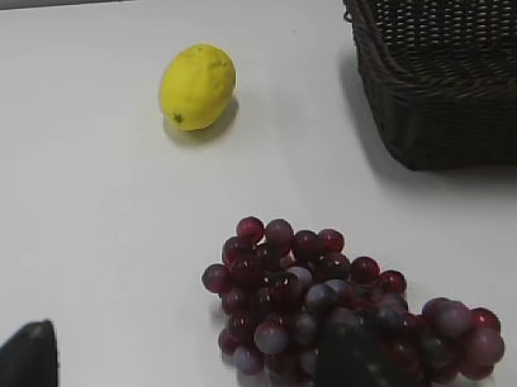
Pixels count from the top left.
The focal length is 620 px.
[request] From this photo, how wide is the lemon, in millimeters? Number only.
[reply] 60
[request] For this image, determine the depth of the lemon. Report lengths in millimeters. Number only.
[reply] 482
